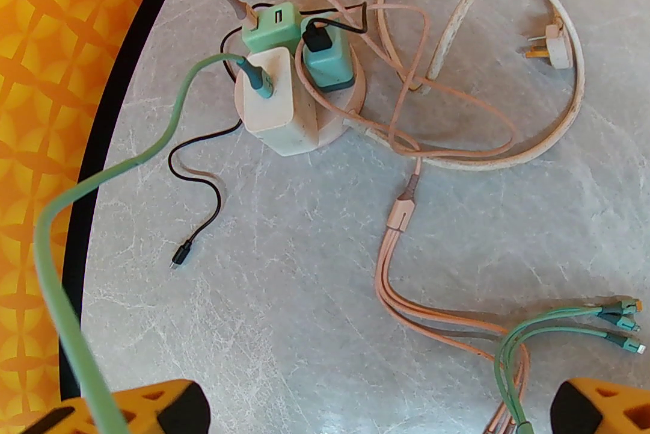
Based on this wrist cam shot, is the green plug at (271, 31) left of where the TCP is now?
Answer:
Yes
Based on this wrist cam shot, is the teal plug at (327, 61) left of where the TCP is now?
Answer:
Yes
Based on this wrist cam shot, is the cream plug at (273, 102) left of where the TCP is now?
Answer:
Yes
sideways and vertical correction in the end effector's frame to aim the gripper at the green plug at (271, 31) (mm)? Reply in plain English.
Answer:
Aligning the claw with the green plug at (271, 31) in gripper coordinates takes 50 mm to the left and 72 mm up.
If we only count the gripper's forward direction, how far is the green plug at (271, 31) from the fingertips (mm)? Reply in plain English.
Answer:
The approach-axis offset between the TCP and the green plug at (271, 31) is 209 mm.
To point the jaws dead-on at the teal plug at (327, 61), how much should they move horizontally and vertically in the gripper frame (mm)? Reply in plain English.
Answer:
In the gripper frame, pointing the fingers straight at the teal plug at (327, 61) calls for a shift of 12 mm to the left and 51 mm up.
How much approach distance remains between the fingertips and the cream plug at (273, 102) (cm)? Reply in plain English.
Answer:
Ignoring sideways offset, the cream plug at (273, 102) is ahead of the fingertips along the gripper's axis by 17.0 cm.
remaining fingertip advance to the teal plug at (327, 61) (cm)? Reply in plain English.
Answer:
The forward distance from the fingertips along the gripper's pointing direction to the teal plug at (327, 61) is 19.4 cm.
